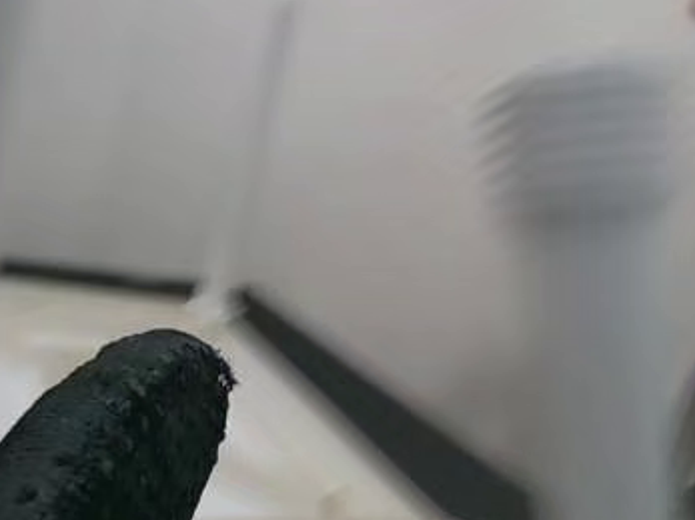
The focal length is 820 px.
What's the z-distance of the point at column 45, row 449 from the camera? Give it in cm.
7.1 cm
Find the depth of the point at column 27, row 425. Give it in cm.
7.6 cm
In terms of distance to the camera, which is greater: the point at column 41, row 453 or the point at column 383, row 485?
the point at column 383, row 485
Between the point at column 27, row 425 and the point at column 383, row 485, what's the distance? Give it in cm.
57.1 cm
